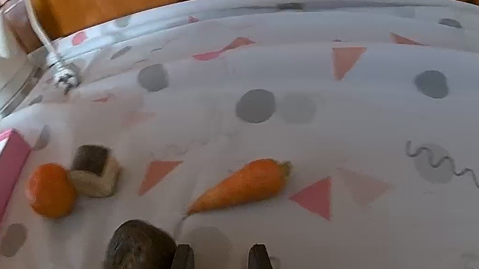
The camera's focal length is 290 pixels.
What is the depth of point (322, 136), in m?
0.172
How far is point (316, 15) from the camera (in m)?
0.255
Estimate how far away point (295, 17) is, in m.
0.260
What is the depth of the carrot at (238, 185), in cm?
15.4
